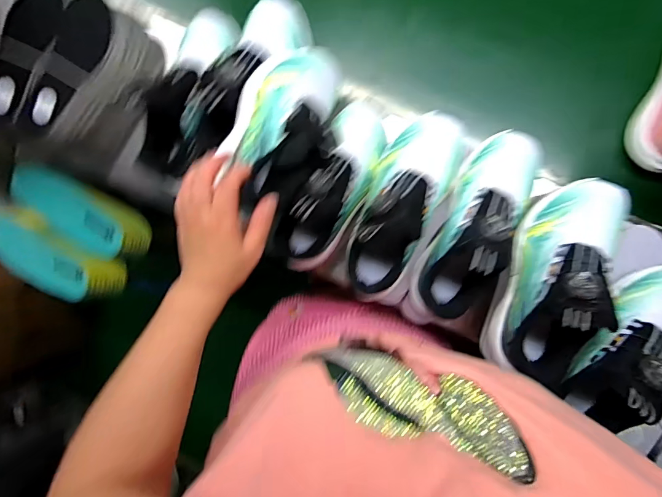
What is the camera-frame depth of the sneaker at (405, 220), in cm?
41.7
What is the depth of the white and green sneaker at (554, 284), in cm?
36.6
